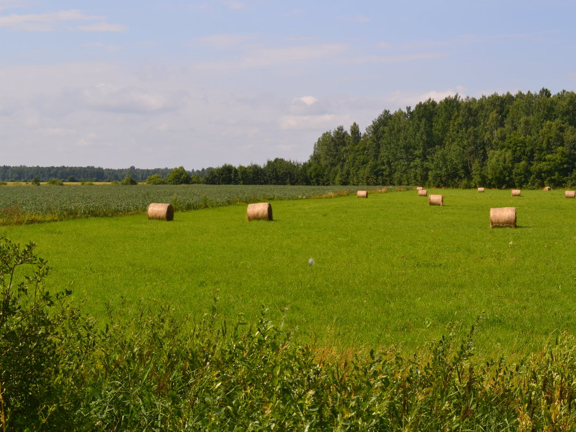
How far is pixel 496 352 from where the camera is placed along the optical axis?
318 inches

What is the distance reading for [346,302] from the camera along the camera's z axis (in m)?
11.2

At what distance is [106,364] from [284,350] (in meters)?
1.94

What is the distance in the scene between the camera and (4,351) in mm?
4123

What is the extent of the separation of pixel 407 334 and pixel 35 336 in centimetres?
655

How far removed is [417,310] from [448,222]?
18.0m

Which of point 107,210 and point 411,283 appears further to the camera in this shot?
point 107,210

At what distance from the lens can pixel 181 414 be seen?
430 centimetres

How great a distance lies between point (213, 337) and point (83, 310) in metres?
4.80

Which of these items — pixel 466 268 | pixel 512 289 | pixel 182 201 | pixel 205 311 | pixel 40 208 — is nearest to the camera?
pixel 205 311

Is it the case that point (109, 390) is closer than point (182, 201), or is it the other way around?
point (109, 390)

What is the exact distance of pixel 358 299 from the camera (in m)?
11.5

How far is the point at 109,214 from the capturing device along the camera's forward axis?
106ft

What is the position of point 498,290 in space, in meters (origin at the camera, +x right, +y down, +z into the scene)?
(5.30, 1.89, 12.45)

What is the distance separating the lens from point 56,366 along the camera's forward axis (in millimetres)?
4799

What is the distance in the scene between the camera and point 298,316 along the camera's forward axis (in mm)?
9947

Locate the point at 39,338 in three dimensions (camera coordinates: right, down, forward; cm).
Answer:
(-224, 110, 433)

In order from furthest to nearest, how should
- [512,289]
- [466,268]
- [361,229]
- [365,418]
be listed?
[361,229] > [466,268] > [512,289] > [365,418]

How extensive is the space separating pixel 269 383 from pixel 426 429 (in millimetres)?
1554

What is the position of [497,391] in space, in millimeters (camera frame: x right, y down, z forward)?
(2333, 1960, 5502)

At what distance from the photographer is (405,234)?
22726mm

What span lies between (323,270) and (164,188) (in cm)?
6636

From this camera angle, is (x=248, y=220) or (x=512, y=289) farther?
(x=248, y=220)
